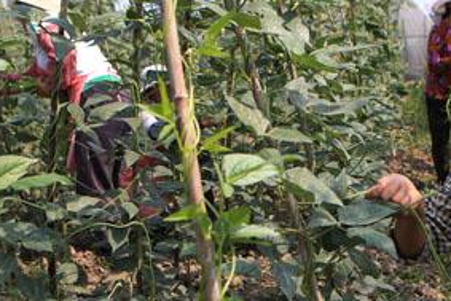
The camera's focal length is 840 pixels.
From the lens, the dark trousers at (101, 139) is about 3.44 m away.
